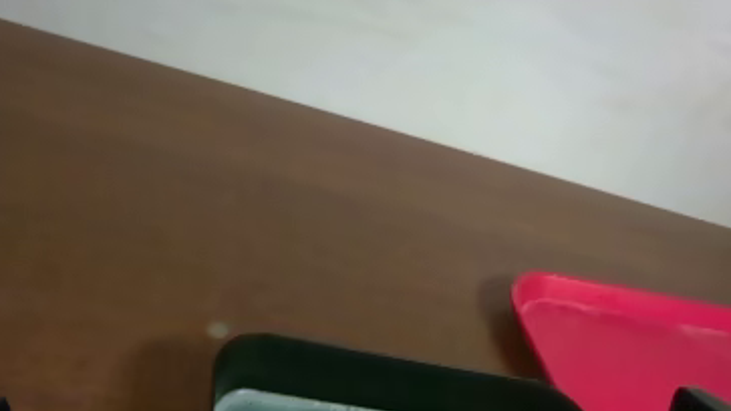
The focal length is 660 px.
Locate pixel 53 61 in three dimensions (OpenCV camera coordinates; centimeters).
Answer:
(-25.7, -11.9, 52.8)

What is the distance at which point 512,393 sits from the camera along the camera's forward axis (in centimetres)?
33.4

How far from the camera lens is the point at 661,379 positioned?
455mm

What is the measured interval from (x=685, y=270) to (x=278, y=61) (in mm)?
438

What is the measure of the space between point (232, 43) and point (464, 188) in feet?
0.828

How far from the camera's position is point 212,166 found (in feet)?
1.583

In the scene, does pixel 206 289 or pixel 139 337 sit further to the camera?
pixel 206 289

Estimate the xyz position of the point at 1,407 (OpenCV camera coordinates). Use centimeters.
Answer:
(-5.1, 2.9, 9.1)

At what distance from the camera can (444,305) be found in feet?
1.443

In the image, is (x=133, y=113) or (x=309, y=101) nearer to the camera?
(x=133, y=113)

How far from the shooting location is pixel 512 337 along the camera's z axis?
1.436 ft

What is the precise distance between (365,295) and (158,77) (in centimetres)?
29.6

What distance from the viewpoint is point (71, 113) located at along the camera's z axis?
0.470 meters

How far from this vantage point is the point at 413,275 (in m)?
0.458

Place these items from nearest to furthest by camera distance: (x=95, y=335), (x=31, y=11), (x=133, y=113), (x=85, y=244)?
(x=95, y=335), (x=85, y=244), (x=133, y=113), (x=31, y=11)

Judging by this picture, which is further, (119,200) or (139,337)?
(119,200)

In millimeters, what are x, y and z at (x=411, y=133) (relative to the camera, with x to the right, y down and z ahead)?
(47, -73, 670)

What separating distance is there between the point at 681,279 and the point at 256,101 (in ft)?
1.404

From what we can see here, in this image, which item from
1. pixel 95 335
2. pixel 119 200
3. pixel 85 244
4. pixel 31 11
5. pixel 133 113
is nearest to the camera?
pixel 95 335

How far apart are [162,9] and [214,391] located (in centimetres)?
40.9

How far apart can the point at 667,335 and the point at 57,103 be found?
49.4cm

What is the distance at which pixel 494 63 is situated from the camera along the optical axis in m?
0.638

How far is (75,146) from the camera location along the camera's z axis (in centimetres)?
43.7
